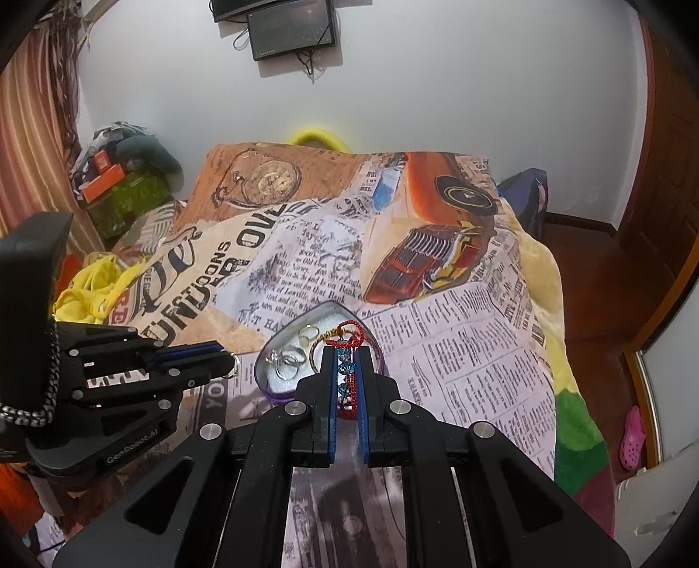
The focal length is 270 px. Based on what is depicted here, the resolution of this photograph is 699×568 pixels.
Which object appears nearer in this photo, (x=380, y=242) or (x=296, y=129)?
(x=380, y=242)

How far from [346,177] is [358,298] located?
457mm

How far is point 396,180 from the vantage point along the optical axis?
589mm

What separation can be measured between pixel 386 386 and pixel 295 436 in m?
0.038

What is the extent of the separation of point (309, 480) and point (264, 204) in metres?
0.485

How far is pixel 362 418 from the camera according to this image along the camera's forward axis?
0.075m

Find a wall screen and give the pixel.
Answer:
(290, 29)

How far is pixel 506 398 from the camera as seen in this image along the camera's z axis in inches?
6.72

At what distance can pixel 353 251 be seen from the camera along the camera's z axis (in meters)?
0.297

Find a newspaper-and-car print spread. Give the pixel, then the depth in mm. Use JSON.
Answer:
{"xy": [459, 349], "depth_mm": 210}

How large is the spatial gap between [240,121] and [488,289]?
144.2 centimetres

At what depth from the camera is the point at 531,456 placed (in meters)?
0.132

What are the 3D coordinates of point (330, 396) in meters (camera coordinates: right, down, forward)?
(-0.003, 0.035, 0.085)

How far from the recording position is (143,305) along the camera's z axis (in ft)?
1.027

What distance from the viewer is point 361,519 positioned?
0.396ft

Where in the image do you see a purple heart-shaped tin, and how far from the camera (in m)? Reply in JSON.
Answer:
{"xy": [266, 386], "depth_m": 0.189}

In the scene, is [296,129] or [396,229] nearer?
[396,229]

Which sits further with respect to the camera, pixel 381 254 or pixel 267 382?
pixel 381 254

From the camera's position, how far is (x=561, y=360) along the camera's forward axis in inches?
7.86

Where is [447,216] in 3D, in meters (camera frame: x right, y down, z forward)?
(0.199, -0.138, 0.467)
